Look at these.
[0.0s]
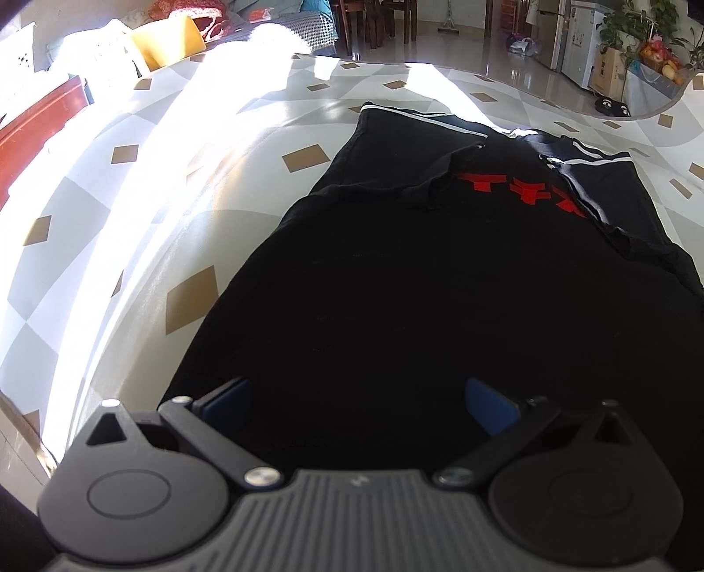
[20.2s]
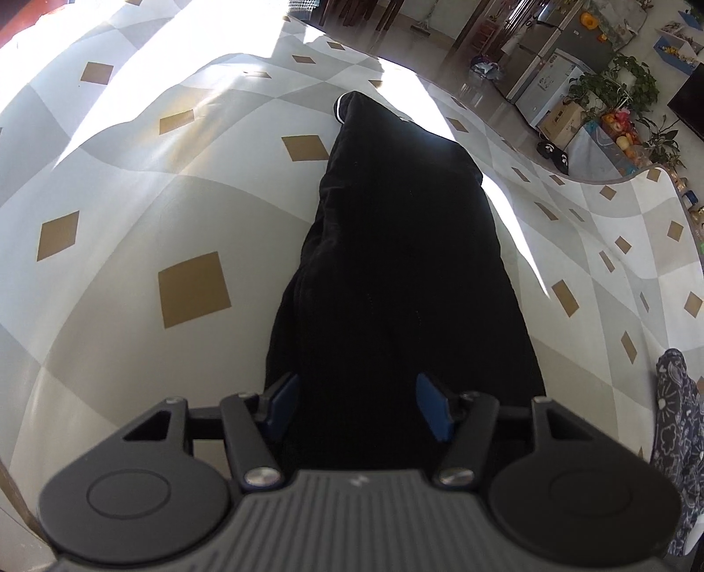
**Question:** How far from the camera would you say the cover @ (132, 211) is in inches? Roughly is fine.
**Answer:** 8

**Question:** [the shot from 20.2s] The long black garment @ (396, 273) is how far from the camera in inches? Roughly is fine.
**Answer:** 9

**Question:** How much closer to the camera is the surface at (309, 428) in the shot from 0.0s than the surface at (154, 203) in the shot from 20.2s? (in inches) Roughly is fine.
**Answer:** 3

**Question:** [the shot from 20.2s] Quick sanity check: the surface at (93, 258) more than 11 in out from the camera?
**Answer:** No.

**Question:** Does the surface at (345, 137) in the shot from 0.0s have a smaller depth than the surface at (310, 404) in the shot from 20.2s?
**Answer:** No.

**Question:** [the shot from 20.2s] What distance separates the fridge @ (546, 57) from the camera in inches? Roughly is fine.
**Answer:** 72

